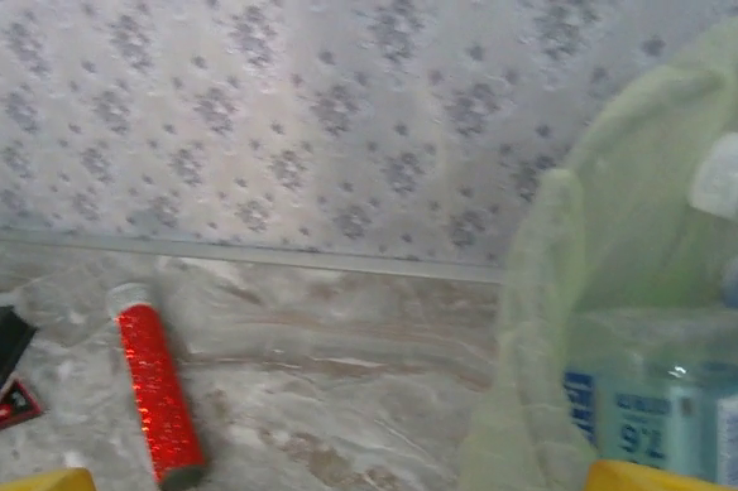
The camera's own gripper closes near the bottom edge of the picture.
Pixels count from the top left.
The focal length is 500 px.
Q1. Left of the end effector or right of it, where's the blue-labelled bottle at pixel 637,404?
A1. right

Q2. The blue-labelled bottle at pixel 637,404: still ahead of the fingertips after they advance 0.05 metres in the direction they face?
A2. yes

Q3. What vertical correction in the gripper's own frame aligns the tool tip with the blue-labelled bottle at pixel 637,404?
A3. down by 0.040 metres

